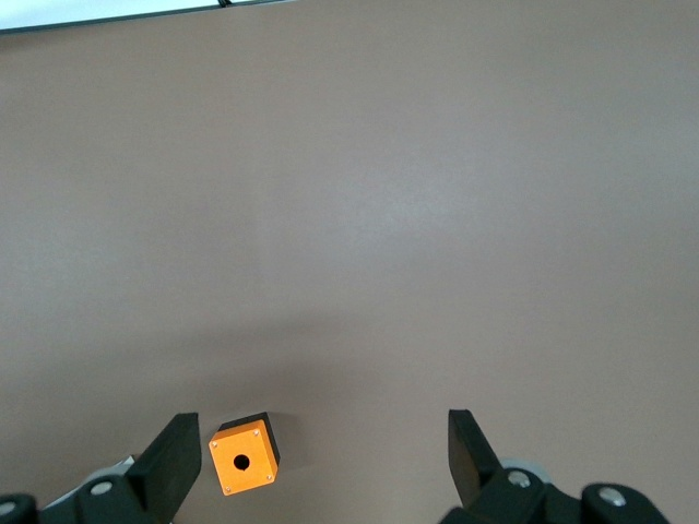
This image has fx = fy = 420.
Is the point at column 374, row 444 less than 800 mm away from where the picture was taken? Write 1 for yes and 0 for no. 1
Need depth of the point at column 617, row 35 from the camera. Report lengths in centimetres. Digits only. 62.0
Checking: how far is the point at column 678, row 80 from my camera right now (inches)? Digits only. 24.6
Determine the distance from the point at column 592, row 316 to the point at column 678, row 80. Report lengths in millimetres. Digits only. 373
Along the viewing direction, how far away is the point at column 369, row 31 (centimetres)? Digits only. 61.3
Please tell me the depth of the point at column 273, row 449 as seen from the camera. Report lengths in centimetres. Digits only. 61.0
